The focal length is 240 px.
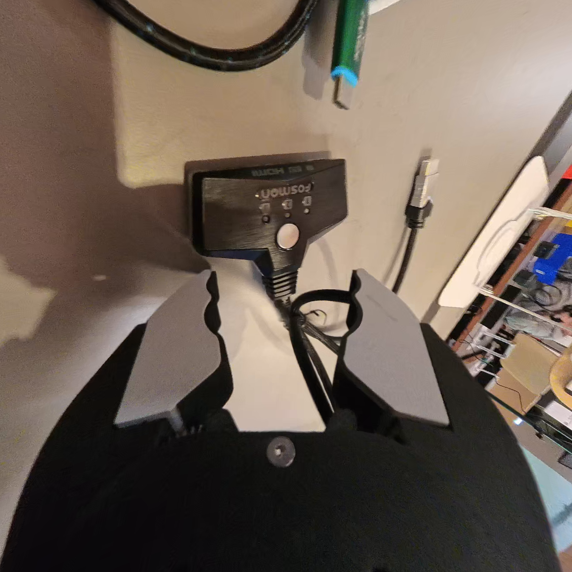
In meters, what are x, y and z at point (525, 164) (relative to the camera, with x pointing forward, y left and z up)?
(0.306, -0.306, 0.155)

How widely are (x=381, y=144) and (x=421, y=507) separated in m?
0.192

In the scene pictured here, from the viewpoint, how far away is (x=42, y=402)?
128 mm

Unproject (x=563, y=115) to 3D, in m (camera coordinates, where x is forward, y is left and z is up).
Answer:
(0.295, -0.341, 0.210)

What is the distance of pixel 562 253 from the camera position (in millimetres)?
1281

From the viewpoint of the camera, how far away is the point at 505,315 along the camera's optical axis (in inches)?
56.70

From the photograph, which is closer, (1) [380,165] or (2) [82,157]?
(2) [82,157]

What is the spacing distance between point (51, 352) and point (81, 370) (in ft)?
0.061

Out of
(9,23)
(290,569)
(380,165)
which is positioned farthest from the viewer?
(380,165)

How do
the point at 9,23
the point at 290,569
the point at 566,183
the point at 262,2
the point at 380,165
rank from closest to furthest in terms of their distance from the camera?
the point at 290,569 < the point at 9,23 < the point at 262,2 < the point at 380,165 < the point at 566,183

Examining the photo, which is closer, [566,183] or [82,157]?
[82,157]

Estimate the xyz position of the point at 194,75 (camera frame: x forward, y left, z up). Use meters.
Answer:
(0.099, 0.038, 0.087)

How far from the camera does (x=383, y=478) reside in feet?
0.151

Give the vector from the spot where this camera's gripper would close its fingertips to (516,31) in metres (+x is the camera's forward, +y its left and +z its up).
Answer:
(0.039, -0.177, 0.186)

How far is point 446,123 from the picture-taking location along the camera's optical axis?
193 mm

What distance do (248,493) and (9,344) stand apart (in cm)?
13.5

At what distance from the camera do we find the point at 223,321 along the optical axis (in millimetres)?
169

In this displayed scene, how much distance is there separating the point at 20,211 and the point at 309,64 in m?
0.142

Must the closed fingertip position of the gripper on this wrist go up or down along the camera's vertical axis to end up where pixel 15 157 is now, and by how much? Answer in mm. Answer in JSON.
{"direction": "up", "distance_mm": 37}

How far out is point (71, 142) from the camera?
8.9cm

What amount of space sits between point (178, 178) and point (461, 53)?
0.693ft

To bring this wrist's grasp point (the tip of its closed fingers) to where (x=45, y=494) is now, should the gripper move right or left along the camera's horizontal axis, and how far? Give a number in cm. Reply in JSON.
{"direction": "left", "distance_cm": 4.6}

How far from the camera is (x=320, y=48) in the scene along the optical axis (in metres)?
0.119

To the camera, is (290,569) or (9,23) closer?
(290,569)

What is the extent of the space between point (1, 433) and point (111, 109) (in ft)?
0.554

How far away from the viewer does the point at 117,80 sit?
0.289ft

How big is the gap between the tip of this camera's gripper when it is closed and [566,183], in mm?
1816
